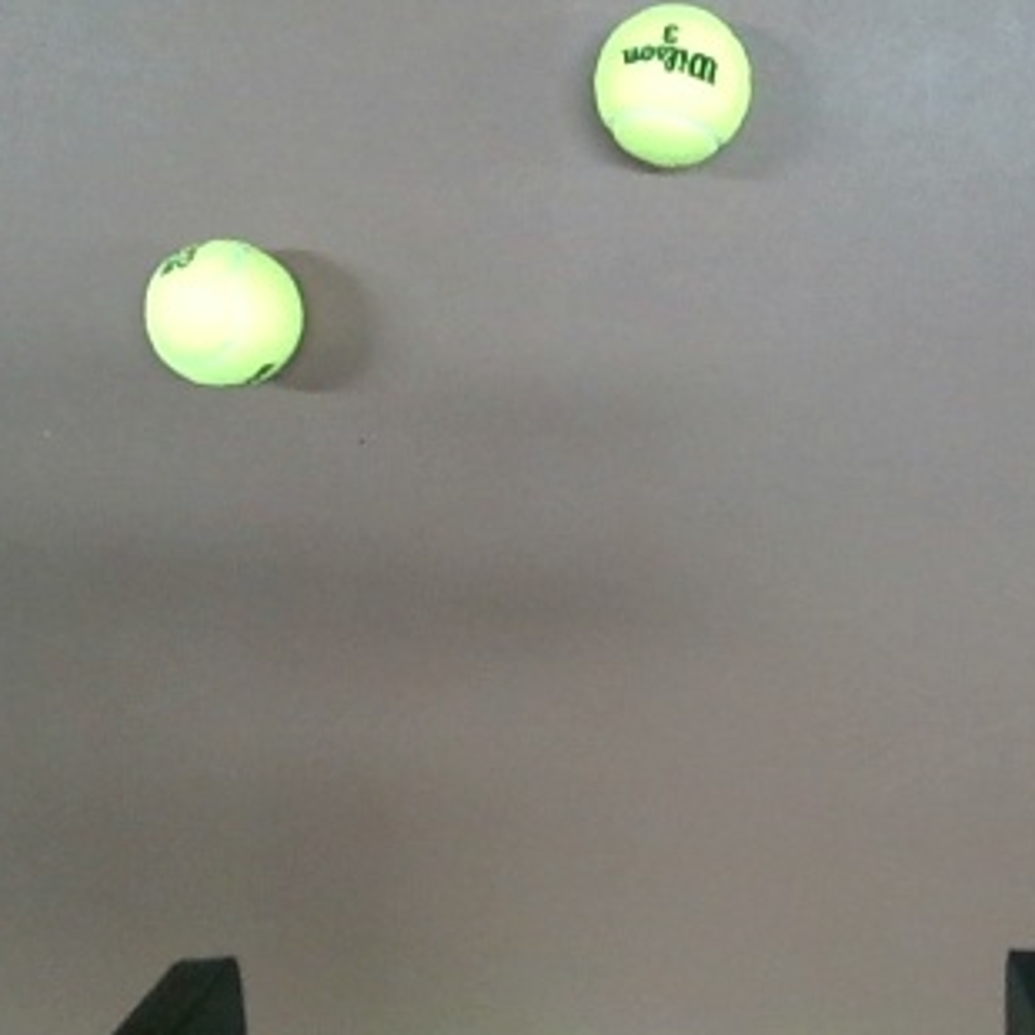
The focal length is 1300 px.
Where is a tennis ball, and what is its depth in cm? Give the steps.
Pixel: (672, 75)
Edge pixels: (672, 5), (672, 165)
Size in the image = 165 - 5 = 160 px
Actual size ≈ 6.6 cm
Depth = focal length × actual size / size in the image = 1300 × 6.6 / 160 = 53.6 cm
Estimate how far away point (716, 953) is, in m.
0.70
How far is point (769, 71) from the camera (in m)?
0.60
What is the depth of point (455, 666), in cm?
66.9
